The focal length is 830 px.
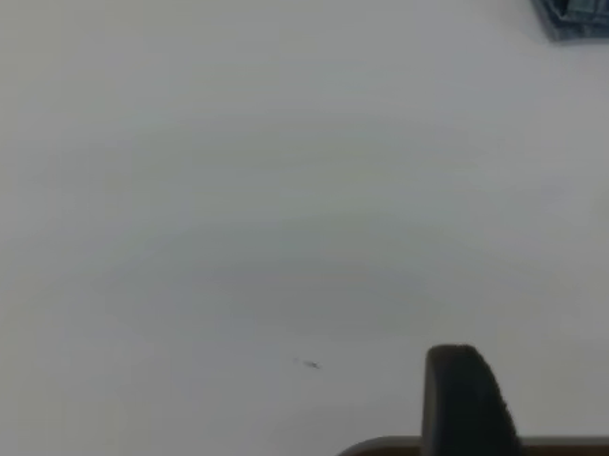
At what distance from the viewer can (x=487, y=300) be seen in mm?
411

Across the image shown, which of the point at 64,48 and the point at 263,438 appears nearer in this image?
the point at 263,438

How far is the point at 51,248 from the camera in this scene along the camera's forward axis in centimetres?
42.8

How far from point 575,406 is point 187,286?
191 millimetres

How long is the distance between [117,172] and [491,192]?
200 millimetres

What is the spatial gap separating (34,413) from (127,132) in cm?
16.1

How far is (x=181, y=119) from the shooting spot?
46.8cm

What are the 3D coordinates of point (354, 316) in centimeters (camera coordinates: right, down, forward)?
(2.5, 4.3, 40.8)

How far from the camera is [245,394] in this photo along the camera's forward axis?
1.275 feet

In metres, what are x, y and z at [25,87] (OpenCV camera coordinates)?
(-0.161, -0.081, 0.481)

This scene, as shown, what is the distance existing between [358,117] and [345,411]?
0.553ft

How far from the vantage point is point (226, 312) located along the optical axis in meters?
0.410

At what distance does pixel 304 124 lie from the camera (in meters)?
0.465

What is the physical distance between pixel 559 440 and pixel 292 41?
0.266 meters

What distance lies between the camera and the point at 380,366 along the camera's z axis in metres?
0.394

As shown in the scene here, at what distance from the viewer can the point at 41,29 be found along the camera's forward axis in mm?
503

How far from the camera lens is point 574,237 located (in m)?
0.428

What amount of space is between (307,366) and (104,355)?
97 mm

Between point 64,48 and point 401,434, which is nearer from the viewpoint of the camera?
point 401,434

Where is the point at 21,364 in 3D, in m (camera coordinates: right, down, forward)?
(-0.134, 0.065, 0.397)
